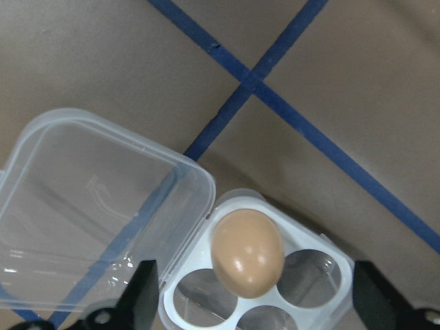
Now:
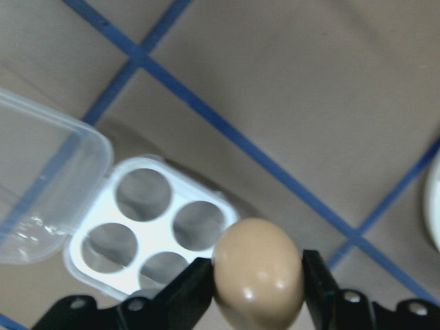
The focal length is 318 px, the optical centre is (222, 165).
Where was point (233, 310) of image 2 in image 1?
out of view
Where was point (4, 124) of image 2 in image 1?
[103, 156]
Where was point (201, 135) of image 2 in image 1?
[315, 171]
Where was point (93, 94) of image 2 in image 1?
[199, 124]
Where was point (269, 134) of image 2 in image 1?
[397, 171]
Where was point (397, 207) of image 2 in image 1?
out of view
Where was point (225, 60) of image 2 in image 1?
[350, 86]
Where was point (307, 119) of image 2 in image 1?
out of view
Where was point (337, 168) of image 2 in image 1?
out of view
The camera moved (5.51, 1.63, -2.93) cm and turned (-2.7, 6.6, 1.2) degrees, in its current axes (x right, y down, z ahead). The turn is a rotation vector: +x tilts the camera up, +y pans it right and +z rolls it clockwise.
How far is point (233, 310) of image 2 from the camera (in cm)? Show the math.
Match in image 1: out of view, so can't triangulate
Depth by eye ≈ 13.0 cm
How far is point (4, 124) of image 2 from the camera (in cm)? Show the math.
Match in image 1: (103, 156)
Lens distortion: small
Without the rotation = (103, 156) rotated by (2.7, -6.6, -1.2) degrees = (58, 143)
Disparity in x = 58 − 4 = 54 px
Pixels from centre = 58 − 222 = -164 px
Depth = (focal length × move right − pixels from centre × move ahead) / disparity = (318 × 5.51 − (-164) × (-2.93)) / 54 = (1752.18 − 480.52) / 54 = 1271.66 / 54 = 23.5 cm
